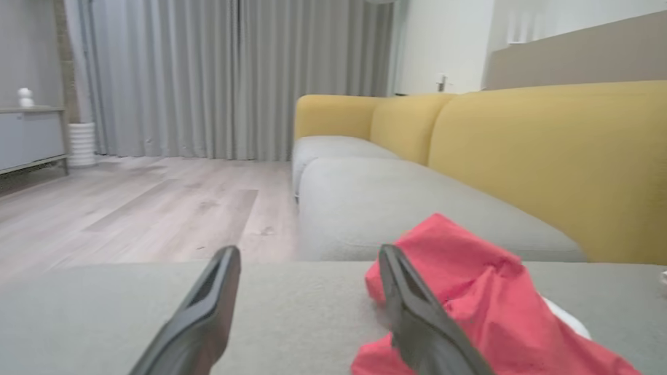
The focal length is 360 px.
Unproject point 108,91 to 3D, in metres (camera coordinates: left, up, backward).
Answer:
(2.214, 0.954, -3.446)

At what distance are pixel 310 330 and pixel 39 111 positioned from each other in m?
2.77

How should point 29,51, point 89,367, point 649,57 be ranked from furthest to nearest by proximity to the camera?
1. point 29,51
2. point 649,57
3. point 89,367

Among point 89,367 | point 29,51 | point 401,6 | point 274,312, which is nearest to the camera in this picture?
point 89,367

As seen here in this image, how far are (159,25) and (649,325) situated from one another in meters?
4.01

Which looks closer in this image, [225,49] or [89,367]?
[89,367]

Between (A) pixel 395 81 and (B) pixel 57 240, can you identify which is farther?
(A) pixel 395 81

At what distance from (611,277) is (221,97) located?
361.3 centimetres

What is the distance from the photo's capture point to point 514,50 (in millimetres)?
1707

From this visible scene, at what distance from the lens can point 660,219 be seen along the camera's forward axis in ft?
2.27

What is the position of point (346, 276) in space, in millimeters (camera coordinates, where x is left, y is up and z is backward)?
(-17, -111, -435)

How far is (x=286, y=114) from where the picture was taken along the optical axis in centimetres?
372.8

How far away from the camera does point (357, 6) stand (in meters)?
3.63

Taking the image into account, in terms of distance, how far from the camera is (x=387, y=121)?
2.48 metres

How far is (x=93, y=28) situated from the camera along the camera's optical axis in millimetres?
3327

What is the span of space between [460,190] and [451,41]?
5.092ft

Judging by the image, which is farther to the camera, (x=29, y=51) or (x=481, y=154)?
(x=29, y=51)

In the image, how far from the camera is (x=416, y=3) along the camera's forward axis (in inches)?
119.94

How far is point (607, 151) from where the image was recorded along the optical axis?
31.08 inches

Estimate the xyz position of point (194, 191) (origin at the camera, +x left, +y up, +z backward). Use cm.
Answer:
(92.3, -2.3, -230.9)

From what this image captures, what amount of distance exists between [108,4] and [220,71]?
1169mm

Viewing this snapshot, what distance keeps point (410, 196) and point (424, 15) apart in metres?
2.35

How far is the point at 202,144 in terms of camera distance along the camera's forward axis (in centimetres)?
367.0
